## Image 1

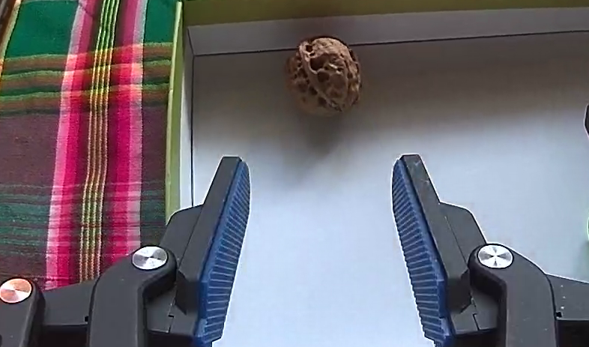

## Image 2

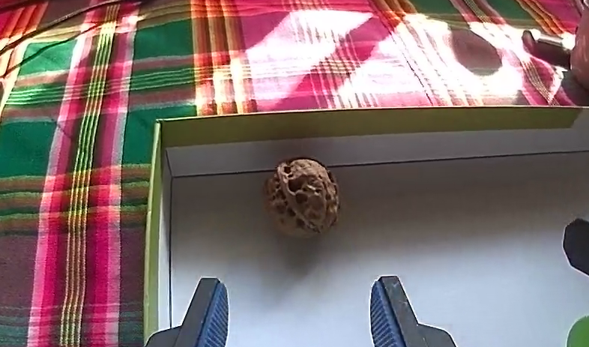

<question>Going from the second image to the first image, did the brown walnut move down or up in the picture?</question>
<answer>up</answer>
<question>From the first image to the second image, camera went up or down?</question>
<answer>up</answer>
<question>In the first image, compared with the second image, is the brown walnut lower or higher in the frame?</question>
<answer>higher</answer>
